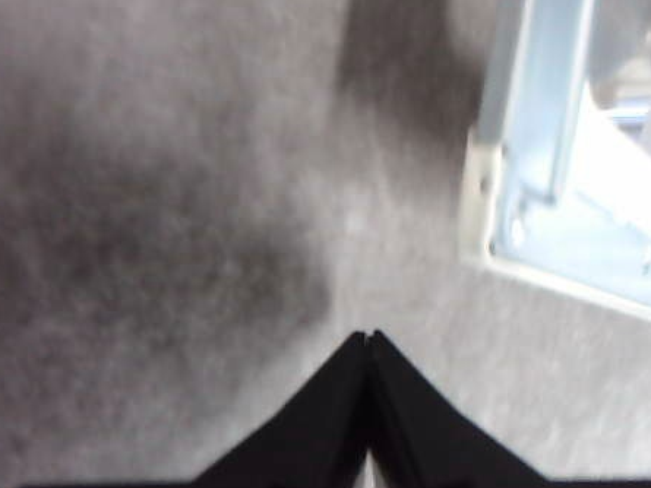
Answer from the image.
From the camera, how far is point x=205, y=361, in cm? 12.5 centimetres
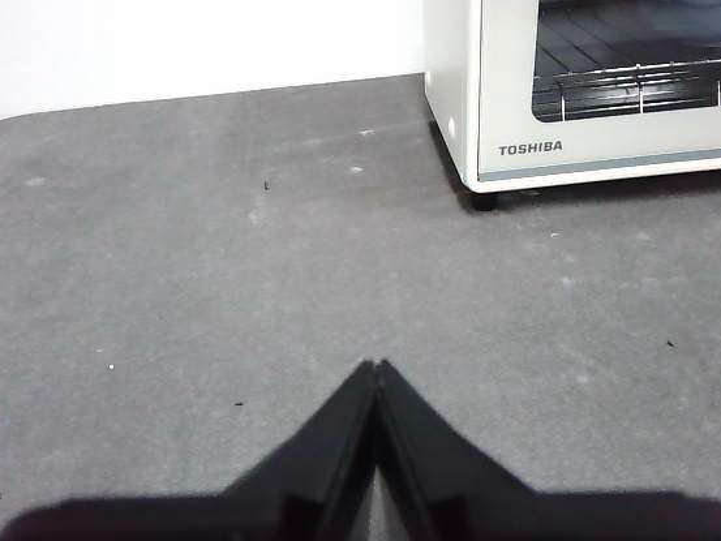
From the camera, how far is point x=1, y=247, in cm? 43.9 centimetres
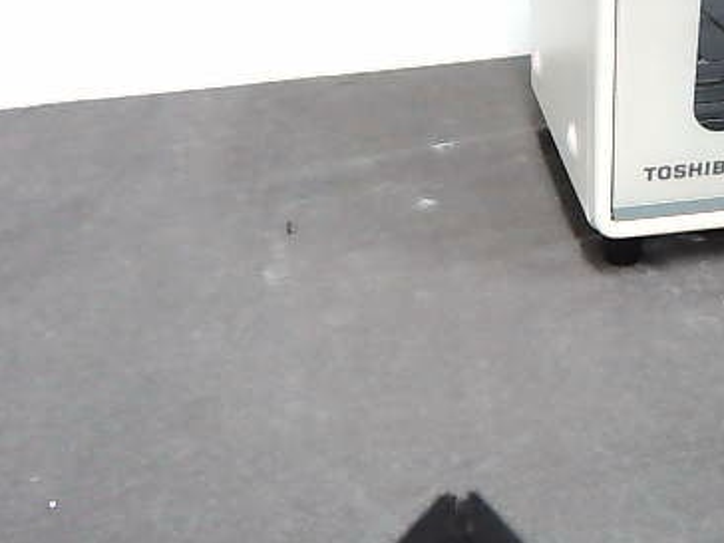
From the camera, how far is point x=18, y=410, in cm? 37.7 centimetres
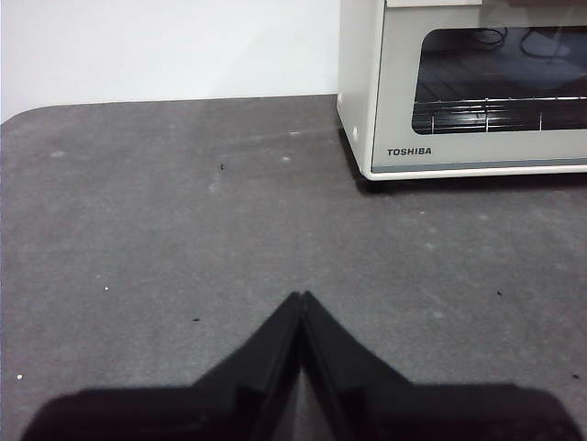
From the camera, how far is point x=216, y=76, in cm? 68.6 centimetres
